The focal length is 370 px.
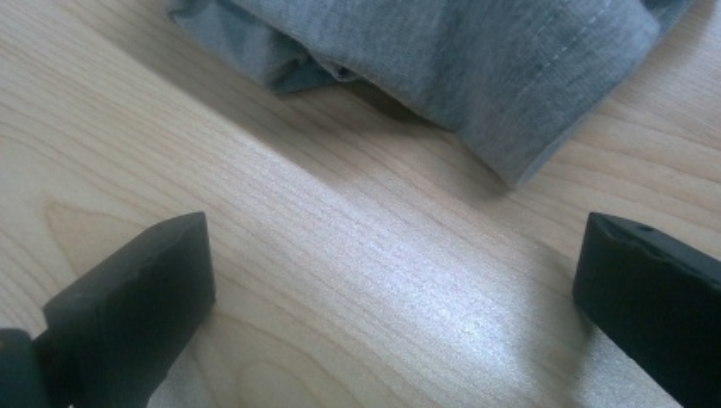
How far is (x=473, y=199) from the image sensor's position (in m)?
0.108

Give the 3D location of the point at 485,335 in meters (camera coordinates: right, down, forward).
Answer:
(0.031, 0.033, 0.092)

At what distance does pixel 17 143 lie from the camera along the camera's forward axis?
117 mm

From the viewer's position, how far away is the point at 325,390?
3.42 inches

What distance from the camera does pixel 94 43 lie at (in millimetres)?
137

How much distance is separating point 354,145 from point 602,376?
89mm

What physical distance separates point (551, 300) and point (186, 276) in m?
0.088

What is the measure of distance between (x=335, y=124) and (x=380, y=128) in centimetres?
1.4

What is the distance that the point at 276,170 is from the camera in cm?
11.3

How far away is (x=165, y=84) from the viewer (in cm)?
12.8

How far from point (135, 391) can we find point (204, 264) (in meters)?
0.026

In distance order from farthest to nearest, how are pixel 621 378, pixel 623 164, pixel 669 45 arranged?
1. pixel 669 45
2. pixel 623 164
3. pixel 621 378

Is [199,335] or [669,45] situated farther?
[669,45]

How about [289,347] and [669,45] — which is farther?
[669,45]

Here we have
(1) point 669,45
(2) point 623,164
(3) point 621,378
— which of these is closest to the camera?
(3) point 621,378

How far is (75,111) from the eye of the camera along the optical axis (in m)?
0.123

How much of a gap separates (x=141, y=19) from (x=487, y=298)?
0.525 ft

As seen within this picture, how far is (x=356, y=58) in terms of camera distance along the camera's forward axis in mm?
94

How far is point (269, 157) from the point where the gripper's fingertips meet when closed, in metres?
0.043

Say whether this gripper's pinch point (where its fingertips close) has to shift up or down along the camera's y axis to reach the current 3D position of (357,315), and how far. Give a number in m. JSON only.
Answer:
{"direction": "down", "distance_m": 0.022}

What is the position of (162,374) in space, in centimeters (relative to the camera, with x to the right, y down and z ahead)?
(-3.7, 3.2, 6.8)

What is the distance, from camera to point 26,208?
10.7 centimetres

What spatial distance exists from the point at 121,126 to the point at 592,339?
0.151 meters

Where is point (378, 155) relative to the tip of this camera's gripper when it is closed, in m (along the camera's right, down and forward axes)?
(-0.003, -0.021, 0.003)

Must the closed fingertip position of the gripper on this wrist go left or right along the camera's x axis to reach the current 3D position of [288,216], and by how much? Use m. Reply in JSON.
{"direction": "left", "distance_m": 0.029}

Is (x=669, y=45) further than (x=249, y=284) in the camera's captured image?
Yes

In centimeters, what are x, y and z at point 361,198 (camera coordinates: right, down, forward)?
(0.0, -0.2, 10.9)
